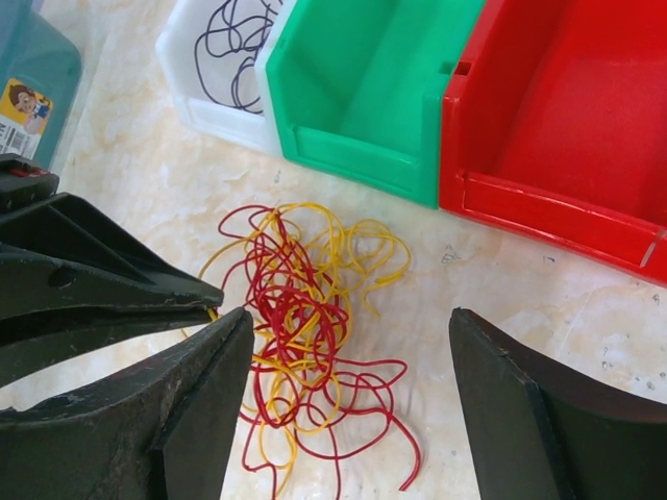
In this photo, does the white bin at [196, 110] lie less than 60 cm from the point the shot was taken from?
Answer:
Yes
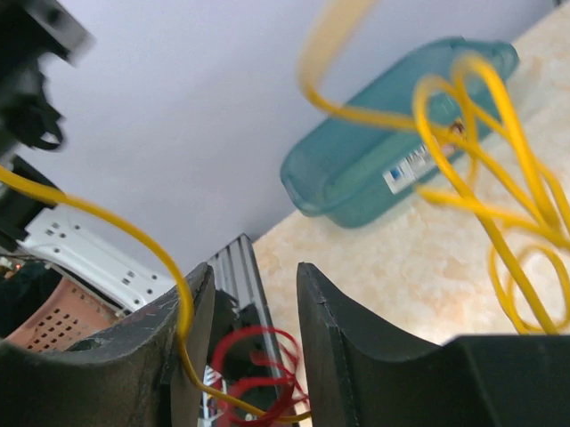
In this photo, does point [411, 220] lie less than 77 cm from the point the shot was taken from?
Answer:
Yes
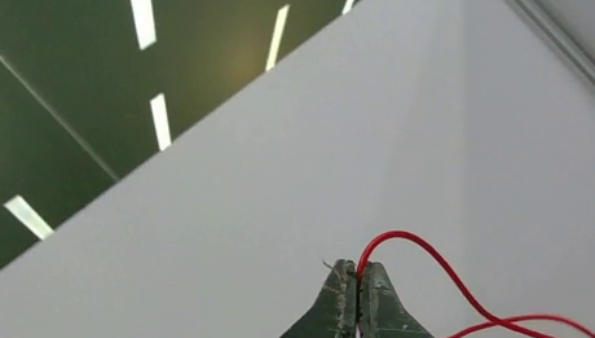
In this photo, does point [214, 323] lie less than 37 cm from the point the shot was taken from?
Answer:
No
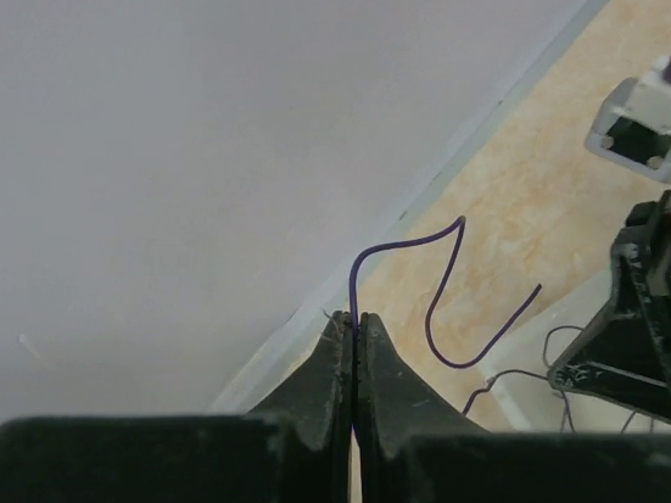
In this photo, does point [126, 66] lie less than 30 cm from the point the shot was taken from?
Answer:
No
